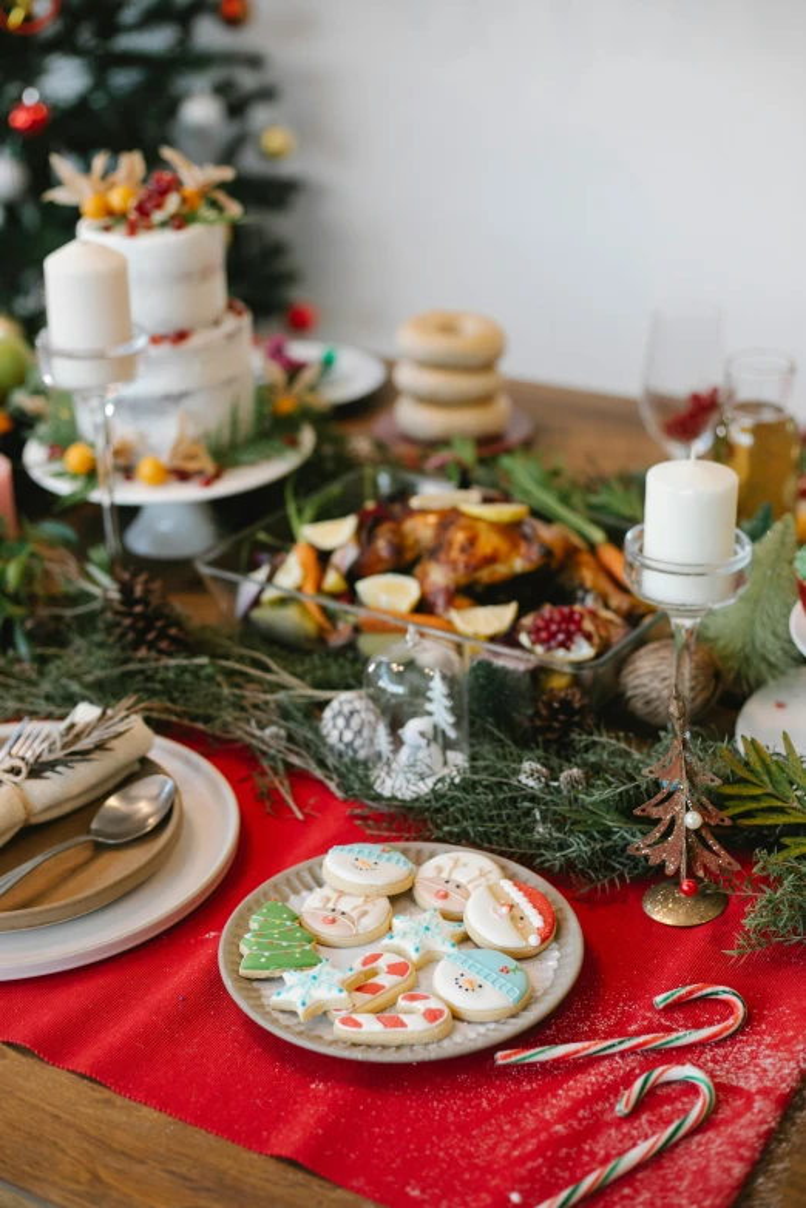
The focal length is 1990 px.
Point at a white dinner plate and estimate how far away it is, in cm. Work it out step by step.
Location: (465, 1034)
Opposite edges: (218, 963), (579, 969)
Size in the image = √((579 − 218)² + (969 − 963)²) = 361 px
True size ≈ 21.7 cm
Depth = focal length × true size ÷ size in the image = 1990 × 21.7 ÷ 361 = 119.6 cm
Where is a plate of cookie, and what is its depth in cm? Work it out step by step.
Location: (402, 951)
Opposite edges: (220, 957), (581, 944)
Size in the image = √((581 − 220)² + (957 − 944)²) = 361 px
True size ≈ 22.0 cm
Depth = focal length × true size ÷ size in the image = 1990 × 22.0 ÷ 361 = 121.3 cm
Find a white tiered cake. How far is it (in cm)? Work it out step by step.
Location: (182, 340)
Opposite edges: (167, 226), (198, 438)
Size in the image = √((198 − 167)² + (438 − 226)²) = 214 px
True size ≈ 18.4 cm
Depth = focal length × true size ÷ size in the image = 1990 × 18.4 ÷ 214 = 171.1 cm
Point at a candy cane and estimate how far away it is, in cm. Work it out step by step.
Location: (647, 1039)
Opposite edges: (496, 1063), (746, 1005)
Size in the image = √((746 − 496)² + (1063 − 1005)²) = 257 px
True size ≈ 15.1 cm
Depth = focal length × true size ÷ size in the image = 1990 × 15.1 ÷ 257 = 116.9 cm
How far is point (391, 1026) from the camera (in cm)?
115.6
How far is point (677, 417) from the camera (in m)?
1.775
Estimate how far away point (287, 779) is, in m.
1.425
